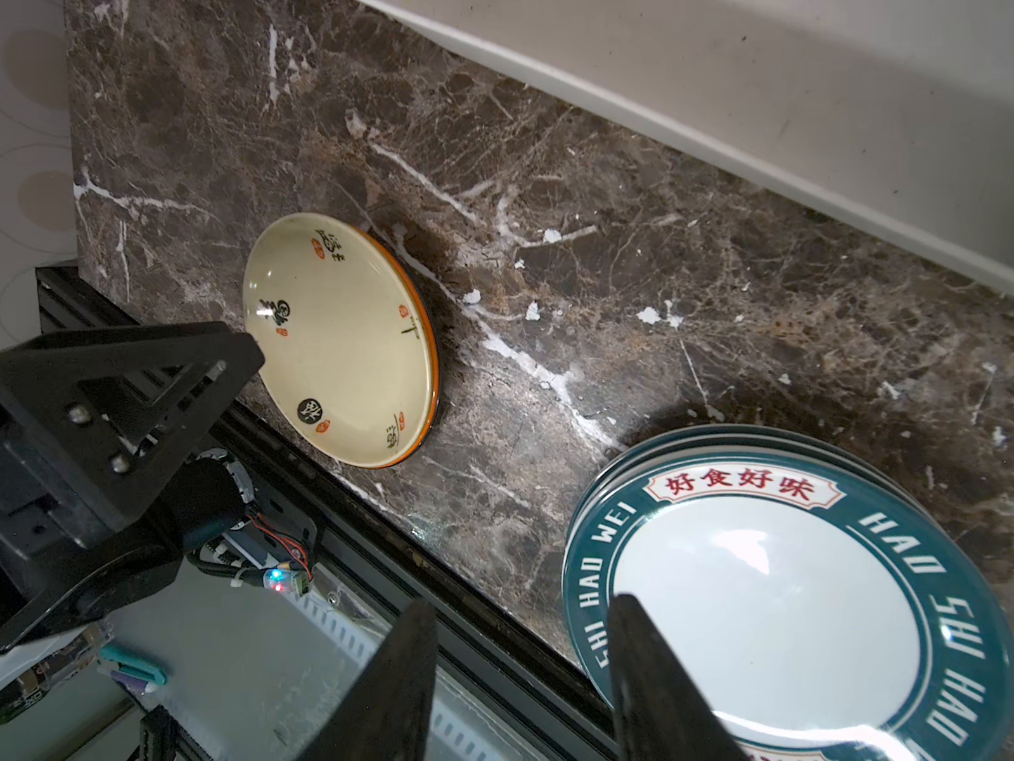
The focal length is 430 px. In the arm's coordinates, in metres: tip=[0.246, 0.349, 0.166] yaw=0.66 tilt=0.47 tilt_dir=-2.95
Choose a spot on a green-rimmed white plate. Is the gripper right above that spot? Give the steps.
Green-rimmed white plate: pixel (772, 607)
Going straight down, the gripper lands at: (636, 406)
Error right in the picture ≈ 0.074 m
Error up in the picture ≈ -0.083 m
Picture right, in the arm's axes = (cos(yaw), sin(yaw)) = (cos(0.66), sin(0.66)) = (0.790, 0.613)
Picture up, in the arm's axes = (-sin(yaw), cos(yaw)) = (-0.613, 0.790)
Move = error right × picture right + error up × picture up = 0.074 × (0.790, 0.613) + (-0.083) × (-0.613, 0.790) = (0.109, -0.020) m
Goal = tip + move = (0.246, 0.349) + (0.109, -0.020) = (0.355, 0.329) m
Length of the move = √(0.109² + (-0.020)²) = 0.111 m
Lined up (within 0.02 m)? 0.111 ≥ 0.02, so no
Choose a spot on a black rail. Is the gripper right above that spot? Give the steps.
Black rail: pixel (376, 515)
Going straight down, the gripper lands at: (636, 406)
Error right in the picture ≈ -0.196 m
Error up in the picture ≈ -0.112 m
Picture right, in the arm's axes = (cos(yaw), sin(yaw)) = (cos(0.66), sin(0.66)) = (0.790, 0.613)
Picture up, in the arm's axes = (-sin(yaw), cos(yaw)) = (-0.613, 0.790)
Move = error right × picture right + error up × picture up = -0.196 × (0.790, 0.613) + (-0.112) × (-0.613, 0.790) = (-0.086, -0.209) m
Goal = tip + move = (0.246, 0.349) + (-0.086, -0.209) = (0.160, 0.140) m
Length of the move = √((-0.086)² + (-0.209)²) = 0.226 m
Lined up (within 0.02 m)? 0.226 ≥ 0.02, so no
